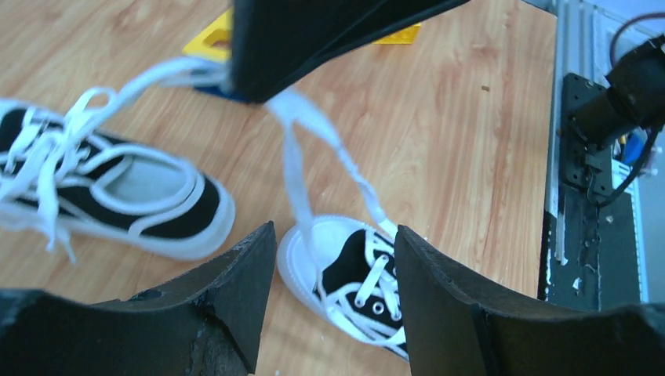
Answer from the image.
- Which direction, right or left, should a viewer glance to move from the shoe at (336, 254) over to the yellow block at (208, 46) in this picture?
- Left.
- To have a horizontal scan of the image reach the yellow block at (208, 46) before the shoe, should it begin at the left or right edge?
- Left.
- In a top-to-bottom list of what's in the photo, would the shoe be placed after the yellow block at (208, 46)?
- Yes.
